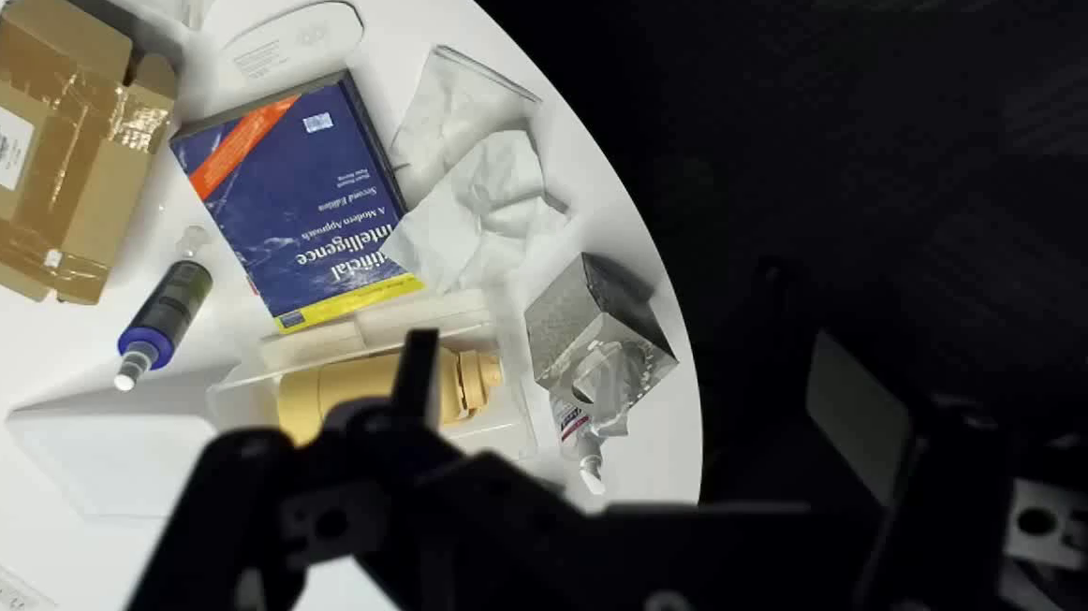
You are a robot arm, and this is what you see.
Question: Out of the bottle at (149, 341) and the blue book, which is the smaller object in actual size?
Answer: the bottle

Question: Image-space vertical direction needed to move the bottle onto the blue book: up or down?
Answer: up

Question: The cardboard box at (70, 121) is fixed in place; which horizontal direction should the blue book be shifted to reach it?
Answer: left

Question: With the cardboard box at (70, 121) as the fixed target, is the bottle moved down or up in the image?
Answer: up

